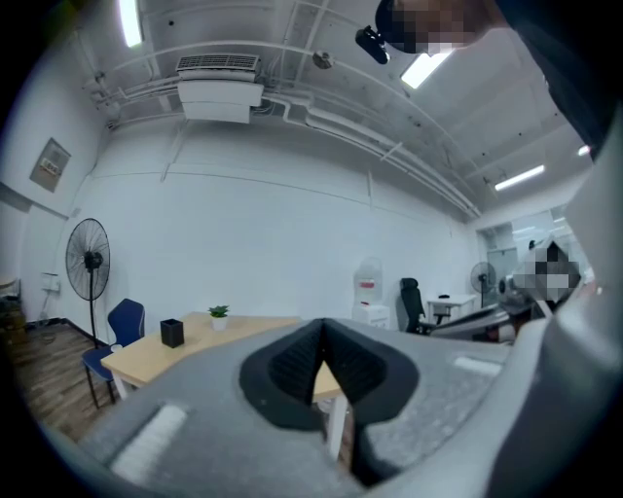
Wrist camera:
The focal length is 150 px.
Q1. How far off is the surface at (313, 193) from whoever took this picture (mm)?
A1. About 1674 millimeters.

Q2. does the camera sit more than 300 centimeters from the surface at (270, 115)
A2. No.

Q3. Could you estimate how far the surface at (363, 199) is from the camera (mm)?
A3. About 1915 millimeters.

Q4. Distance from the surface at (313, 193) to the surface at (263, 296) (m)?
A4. About 1.257 meters.

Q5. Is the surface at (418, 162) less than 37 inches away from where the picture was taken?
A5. No.

